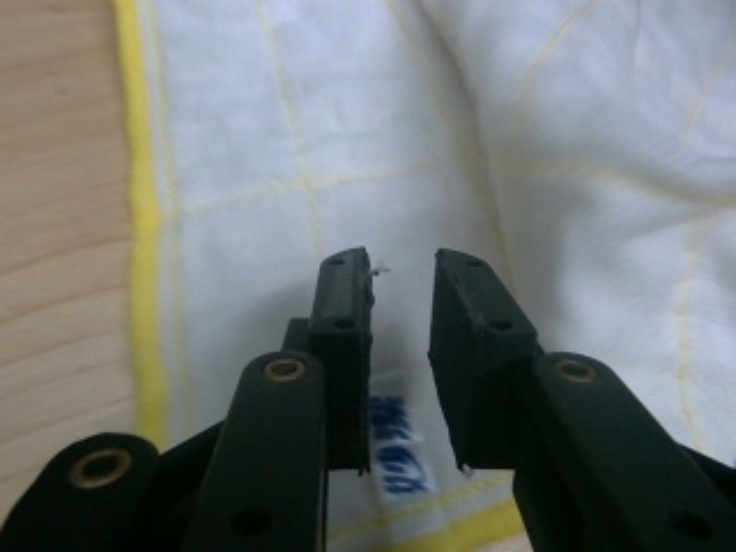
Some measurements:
I want to know how far the blue tag located at (403, 442) is from the camera. 11.3 centimetres.
I want to know how far the surface at (734, 364) is from the camera. 12.7 centimetres.
I want to know how far the surface at (215, 81) is from the camera. 15.7 centimetres.
I want to know how far the surface at (286, 288) is from the camera. 12.8 centimetres.
